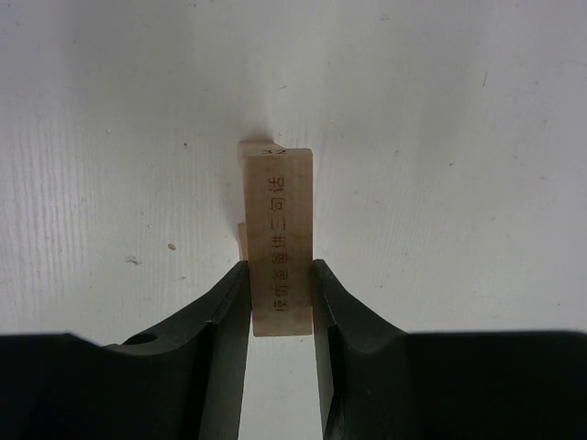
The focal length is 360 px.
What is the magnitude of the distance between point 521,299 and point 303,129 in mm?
253

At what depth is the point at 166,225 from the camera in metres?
0.245

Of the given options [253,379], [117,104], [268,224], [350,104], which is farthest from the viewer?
[253,379]

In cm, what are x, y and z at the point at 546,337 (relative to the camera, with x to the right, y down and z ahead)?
(2.3, 1.1, 3.3)

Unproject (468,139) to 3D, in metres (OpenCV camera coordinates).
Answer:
(0.130, -0.062, 0.270)

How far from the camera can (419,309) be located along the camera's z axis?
1.005 ft

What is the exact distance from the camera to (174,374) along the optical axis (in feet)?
0.175

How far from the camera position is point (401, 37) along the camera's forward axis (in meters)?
0.239

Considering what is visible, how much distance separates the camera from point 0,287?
0.235 meters

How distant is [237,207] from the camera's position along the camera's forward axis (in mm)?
251

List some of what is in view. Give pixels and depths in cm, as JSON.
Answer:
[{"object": "plank", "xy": [278, 238], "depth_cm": 13.7}]

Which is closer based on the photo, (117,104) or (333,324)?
(333,324)

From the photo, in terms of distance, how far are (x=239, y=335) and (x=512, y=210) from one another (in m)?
0.274

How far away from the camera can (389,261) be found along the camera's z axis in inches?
11.31

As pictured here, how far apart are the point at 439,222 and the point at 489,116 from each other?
8.6cm

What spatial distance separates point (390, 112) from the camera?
0.828ft

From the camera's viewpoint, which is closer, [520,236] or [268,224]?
[268,224]

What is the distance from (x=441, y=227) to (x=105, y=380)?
0.283m
